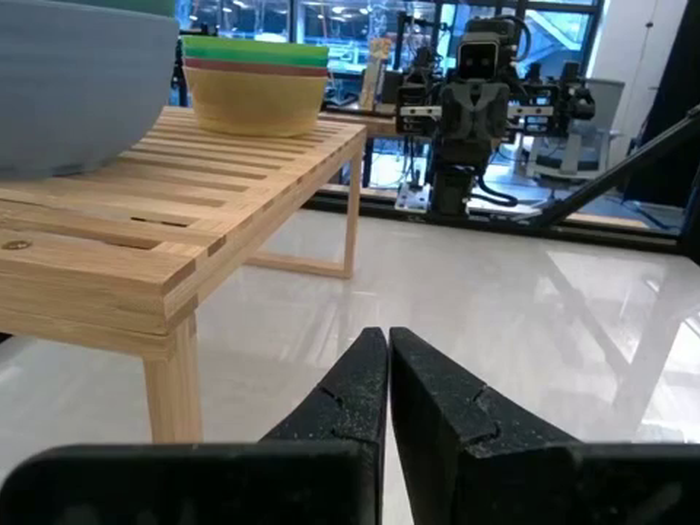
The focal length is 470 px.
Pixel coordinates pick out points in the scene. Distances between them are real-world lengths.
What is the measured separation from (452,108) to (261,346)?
0.343m

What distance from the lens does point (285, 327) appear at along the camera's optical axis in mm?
447

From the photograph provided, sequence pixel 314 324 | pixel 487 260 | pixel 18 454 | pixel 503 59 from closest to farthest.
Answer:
pixel 18 454 → pixel 314 324 → pixel 503 59 → pixel 487 260

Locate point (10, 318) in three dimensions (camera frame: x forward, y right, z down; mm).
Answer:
(153, -112, 19)

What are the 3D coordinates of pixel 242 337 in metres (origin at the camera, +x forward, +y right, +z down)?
(0.425, -0.097, 0.068)

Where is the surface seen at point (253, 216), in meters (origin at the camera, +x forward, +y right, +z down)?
(0.203, -0.042, -0.020)

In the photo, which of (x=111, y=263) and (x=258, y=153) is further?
(x=258, y=153)

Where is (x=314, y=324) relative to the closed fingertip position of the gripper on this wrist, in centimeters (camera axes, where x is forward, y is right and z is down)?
(34.9, -4.3, 4.0)

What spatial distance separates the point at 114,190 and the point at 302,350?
24.3 centimetres

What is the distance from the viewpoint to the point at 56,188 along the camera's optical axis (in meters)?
0.207

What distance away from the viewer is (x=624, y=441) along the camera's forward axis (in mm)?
354

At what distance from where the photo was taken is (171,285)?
14.4 cm

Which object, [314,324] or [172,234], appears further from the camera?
[314,324]

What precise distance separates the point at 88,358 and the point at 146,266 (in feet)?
0.935

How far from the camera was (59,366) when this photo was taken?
1.191 feet

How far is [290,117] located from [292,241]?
0.282 meters

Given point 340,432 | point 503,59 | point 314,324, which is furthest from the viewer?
point 503,59

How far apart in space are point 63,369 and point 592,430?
16.21 inches

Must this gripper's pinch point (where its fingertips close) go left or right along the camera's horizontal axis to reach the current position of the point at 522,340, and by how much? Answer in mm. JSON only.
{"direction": "right", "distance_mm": 165}

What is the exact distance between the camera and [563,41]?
3.217 meters

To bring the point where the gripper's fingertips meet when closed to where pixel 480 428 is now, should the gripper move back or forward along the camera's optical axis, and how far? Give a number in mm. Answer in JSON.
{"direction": "back", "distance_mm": 48}

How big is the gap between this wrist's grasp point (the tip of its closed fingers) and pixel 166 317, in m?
0.074

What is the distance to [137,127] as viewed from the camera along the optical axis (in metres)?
0.236

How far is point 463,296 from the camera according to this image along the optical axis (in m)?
0.551

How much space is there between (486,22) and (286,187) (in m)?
0.434

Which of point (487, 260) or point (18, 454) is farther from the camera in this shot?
point (487, 260)

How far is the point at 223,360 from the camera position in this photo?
0.391m
